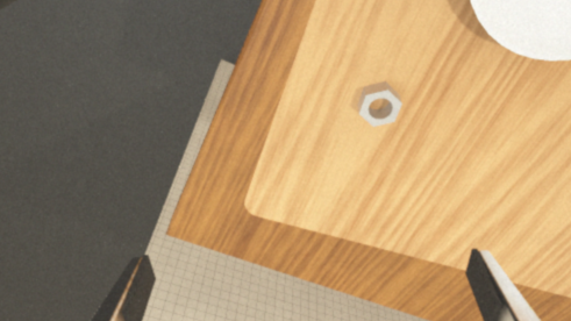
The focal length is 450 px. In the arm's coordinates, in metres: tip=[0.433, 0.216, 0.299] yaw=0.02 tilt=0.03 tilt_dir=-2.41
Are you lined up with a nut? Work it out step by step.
Nut: pixel (384, 112)
Going straight down, the gripper lands at: (310, 7)
Gap right in the picture: about 0.052 m
Gap up in the picture: about -0.073 m
Picture right, in the arm's axes = (cos(yaw), sin(yaw)) = (cos(0.02), sin(0.02)) = (1.000, 0.020)
Picture up, in the arm's axes = (-sin(yaw), cos(yaw)) = (-0.020, 1.000)
Move = gap right * picture right + gap up * picture up = 0.052 * (1.000, 0.020) + (-0.073) * (-0.020, 1.000) = (0.053, -0.072) m
Goal = tip + move = (0.433, 0.216) + (0.053, -0.072) = (0.486, 0.144) m
Distance to move = sqrt(0.053^2 + (-0.072)^2) = 0.089 m
Lined up (within 0.02 m)? 0.089 >= 0.02, so no
